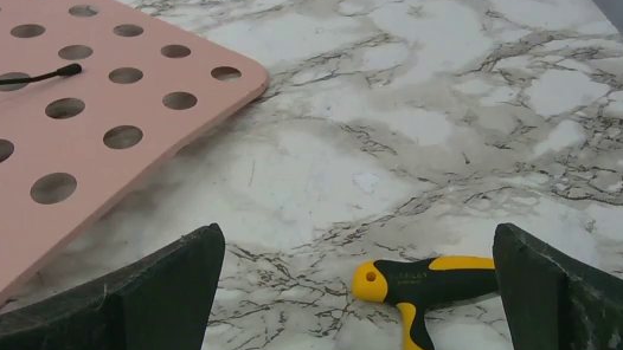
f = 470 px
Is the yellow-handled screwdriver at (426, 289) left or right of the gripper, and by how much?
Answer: right by 1.2 in
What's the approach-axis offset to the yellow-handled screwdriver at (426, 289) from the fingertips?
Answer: 0.7 in
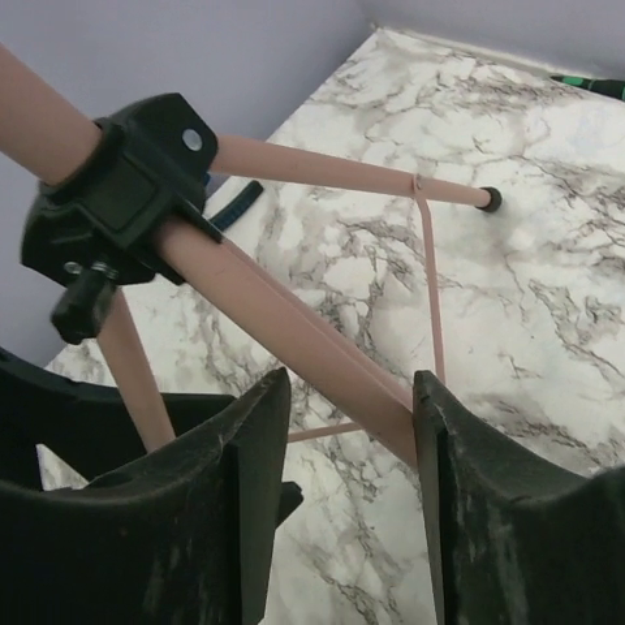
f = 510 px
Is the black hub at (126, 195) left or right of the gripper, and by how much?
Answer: left by 2.6 in
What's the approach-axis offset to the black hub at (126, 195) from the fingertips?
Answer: 1.7 in
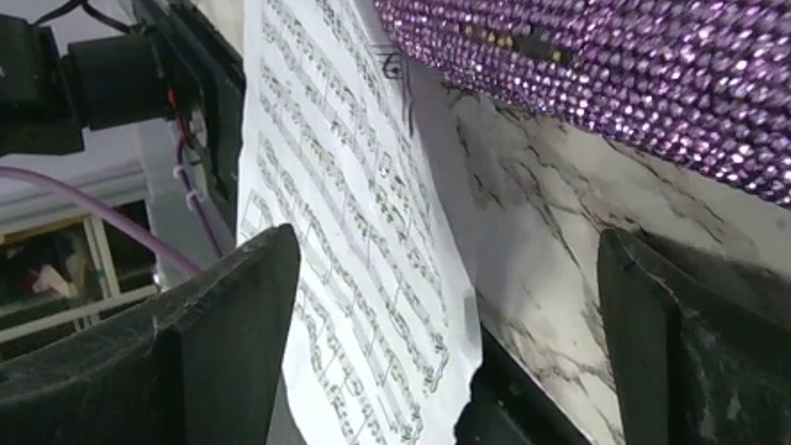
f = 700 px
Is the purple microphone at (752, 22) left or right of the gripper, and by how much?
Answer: right by 1.4 in
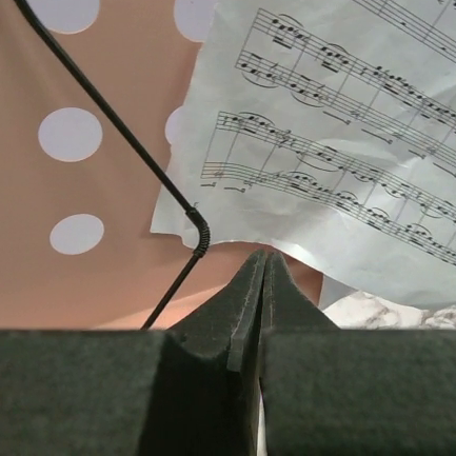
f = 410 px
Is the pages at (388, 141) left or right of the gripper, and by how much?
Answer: right by 2.2 in
